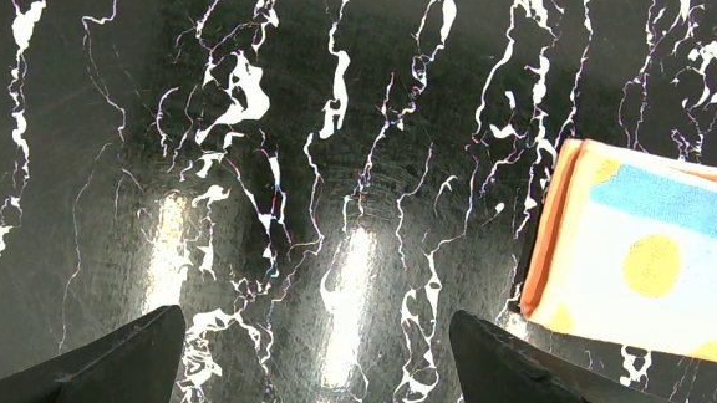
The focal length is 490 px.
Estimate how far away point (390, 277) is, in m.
0.310
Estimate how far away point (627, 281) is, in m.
0.324
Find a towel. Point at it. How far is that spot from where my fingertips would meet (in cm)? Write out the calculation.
Where the fingertips would meet: at (316, 321), depth ≈ 14.9 cm
Towel: at (624, 271), depth ≈ 32.3 cm
Ahead = object depth − fingertip depth = 32.3 − 14.9 = 17.4 cm
Right of the fingertips ≈ 20.4 cm
Down from the fingertips ≈ -1.0 cm
Straight-line distance = √(ahead² + right² + down²) = √(17.4² + 20.4² + (-1.0)²) = 26.8 cm
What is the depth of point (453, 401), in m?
0.328
